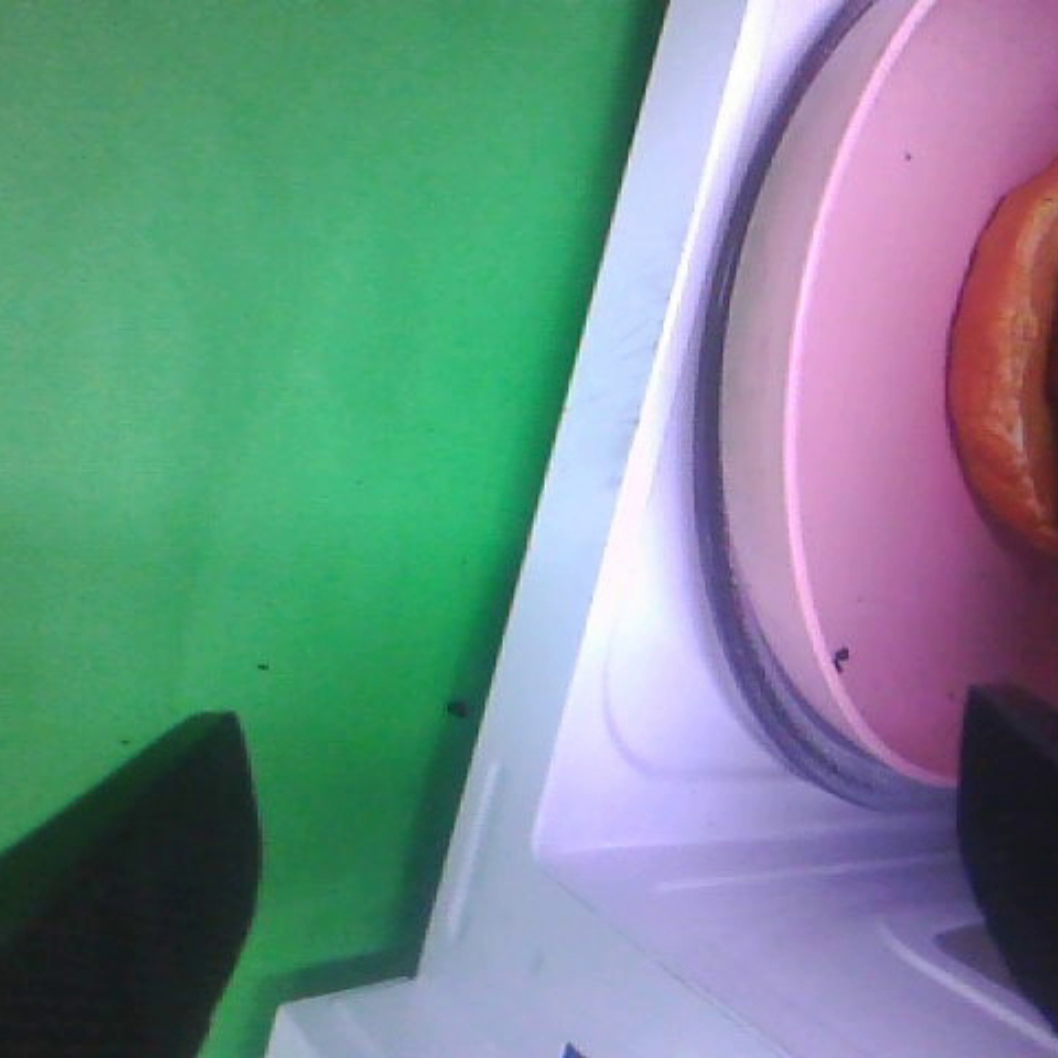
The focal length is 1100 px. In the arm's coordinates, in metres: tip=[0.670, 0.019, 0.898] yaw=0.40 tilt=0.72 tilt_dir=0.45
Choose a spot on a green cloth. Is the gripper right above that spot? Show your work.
Green cloth: pixel (243, 265)
Going straight down, the gripper lands at: (119, 469)
Error right in the picture ≈ 0.031 m
Error up in the picture ≈ 0.037 m
Picture right, in the arm's axes = (cos(yaw), sin(yaw)) = (cos(0.40), sin(0.40)) = (0.921, 0.389)
Picture up, in the arm's axes = (-sin(yaw), cos(yaw)) = (-0.389, 0.921)
Move = error right × picture right + error up × picture up = 0.031 × (0.921, 0.389) + 0.037 × (-0.389, 0.921) = (0.014, 0.046) m
New position = tip + move = (0.670, 0.019) + (0.014, 0.046) = (0.684, 0.065) m
Length of the move = √(0.014² + 0.046²) = 0.048 m
Lined up (within 0.02 m)? 0.048 ≥ 0.02, so no
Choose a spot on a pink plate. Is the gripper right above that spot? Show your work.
Pink plate: pixel (865, 549)
Going straight down, the gripper lands at: (119, 469)
Error right in the picture ≈ 0.153 m
Error up in the picture ≈ -0.034 m
Picture right, in the arm's axes = (cos(yaw), sin(yaw)) = (cos(0.40), sin(0.40)) = (0.921, 0.389)
Picture up, in the arm's axes = (-sin(yaw), cos(yaw)) = (-0.389, 0.921)
Move = error right × picture right + error up × picture up = 0.153 × (0.921, 0.389) + (-0.034) × (-0.389, 0.921) = (0.154, 0.028) m
New position = tip + move = (0.670, 0.019) + (0.154, 0.028) = (0.824, 0.047) m
Length of the move = √(0.154² + 0.028²) = 0.157 m
Lined up (within 0.02 m)? 0.157 ≥ 0.02, so no
